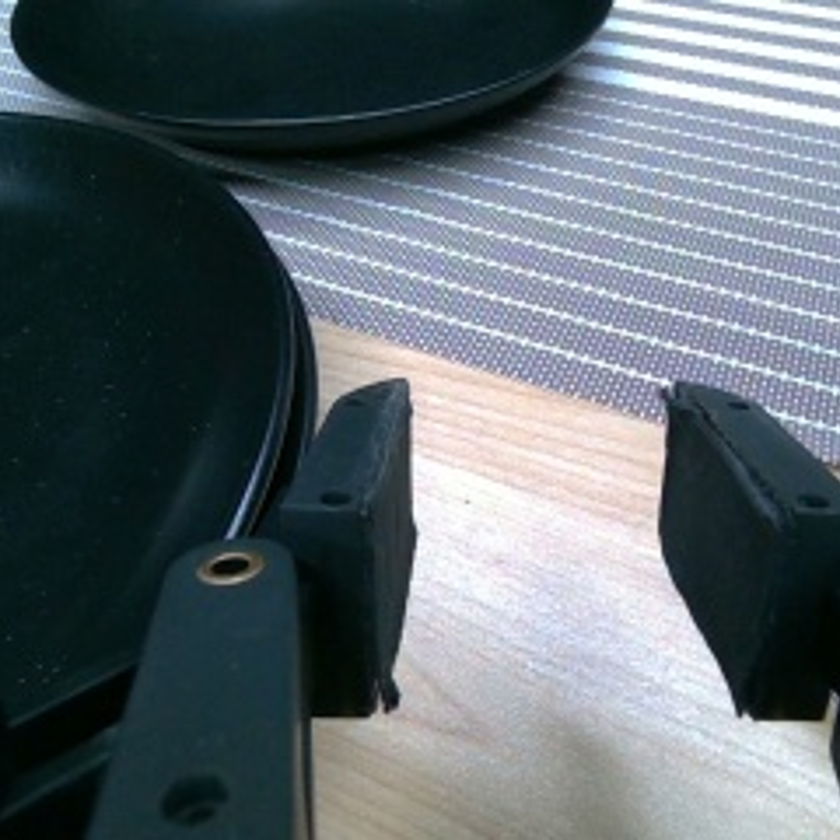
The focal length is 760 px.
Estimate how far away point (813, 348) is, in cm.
18.7
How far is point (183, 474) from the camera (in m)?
0.129
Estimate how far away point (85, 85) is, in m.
0.243
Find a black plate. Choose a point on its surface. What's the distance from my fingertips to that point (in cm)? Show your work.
Where the fingertips would meet: at (537, 464), depth ≈ 11.2 cm
Black plate: at (239, 75), depth ≈ 26.8 cm
Forward = object depth - fingertip depth = 26.8 - 11.2 = 15.6 cm
Right of the fingertips ≈ -9.3 cm
Down from the fingertips ≈ -12.9 cm
Straight-line distance = sqrt(forward^2 + right^2 + down^2) = sqrt(15.6^2 + (-9.3)^2 + (-12.9)^2) = 22.3 cm
